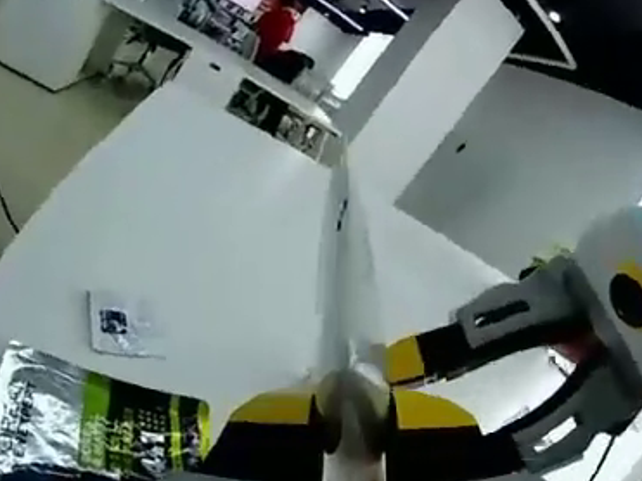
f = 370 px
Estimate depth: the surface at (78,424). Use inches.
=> 6.8 inches
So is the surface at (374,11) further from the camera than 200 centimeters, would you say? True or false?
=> true
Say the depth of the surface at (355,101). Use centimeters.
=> 304.4 centimeters
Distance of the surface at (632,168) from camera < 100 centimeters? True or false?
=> false
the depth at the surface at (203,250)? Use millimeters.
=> 423 millimeters
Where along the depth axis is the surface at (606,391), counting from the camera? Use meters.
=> 0.114 meters
